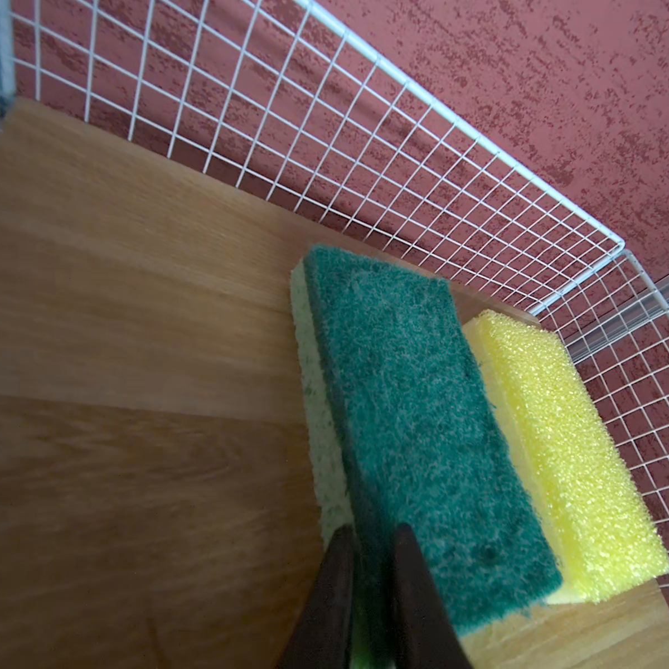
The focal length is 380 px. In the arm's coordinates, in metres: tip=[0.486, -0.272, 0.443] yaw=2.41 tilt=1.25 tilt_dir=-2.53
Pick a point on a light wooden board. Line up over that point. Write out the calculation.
Light wooden board: at (81, 512)
Going straight down, the gripper lands at: (369, 550)
Offset right in the picture ≈ -0.062 m
Offset up in the picture ≈ 0.002 m
Picture right, in the arm's axes = (cos(yaw), sin(yaw)) = (cos(2.41), sin(2.41)) = (-0.744, 0.668)
Picture up, in the arm's axes = (-sin(yaw), cos(yaw)) = (-0.668, -0.744)
Move = offset right · picture right + offset up · picture up = -0.062 · (-0.744, 0.668) + 0.002 · (-0.668, -0.744) = (0.045, -0.043) m
Goal = tip + move = (0.486, -0.272) + (0.045, -0.043) = (0.531, -0.315) m
Length of the move = √(0.045² + (-0.043)²) = 0.062 m
Lined up to begin with (within 0.02 m)? 0.062 ≥ 0.02, so no
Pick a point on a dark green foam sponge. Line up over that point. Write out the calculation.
Dark green foam sponge: at (423, 447)
Going straight down, the gripper lands at: (369, 550)
Offset right in the picture ≈ 0.016 m
Offset up in the picture ≈ 0.026 m
Picture right, in the arm's axes = (cos(yaw), sin(yaw)) = (cos(2.41), sin(2.41)) = (-0.744, 0.668)
Picture up, in the arm's axes = (-sin(yaw), cos(yaw)) = (-0.668, -0.744)
Move = offset right · picture right + offset up · picture up = 0.016 · (-0.744, 0.668) + 0.026 · (-0.668, -0.744) = (-0.029, -0.009) m
Goal = tip + move = (0.486, -0.272) + (-0.029, -0.009) = (0.457, -0.281) m
Length of the move = √((-0.029)² + (-0.009)²) = 0.030 m
Lined up to begin with (within 0.02 m)? 0.030 ≥ 0.02, so no
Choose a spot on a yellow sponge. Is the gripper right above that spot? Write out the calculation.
Yellow sponge: at (601, 535)
Going straight down, the gripper lands at: (369, 550)
Offset right in the picture ≈ 0.103 m
Offset up in the picture ≈ 0.015 m
Picture right, in the arm's axes = (cos(yaw), sin(yaw)) = (cos(2.41), sin(2.41)) = (-0.744, 0.668)
Picture up, in the arm's axes = (-sin(yaw), cos(yaw)) = (-0.668, -0.744)
Move = offset right · picture right + offset up · picture up = 0.103 · (-0.744, 0.668) + 0.015 · (-0.668, -0.744) = (-0.087, 0.058) m
Goal = tip + move = (0.486, -0.272) + (-0.087, 0.058) = (0.399, -0.214) m
Length of the move = √((-0.087)² + 0.058²) = 0.105 m
Lined up (within 0.02 m)? 0.105 ≥ 0.02, so no
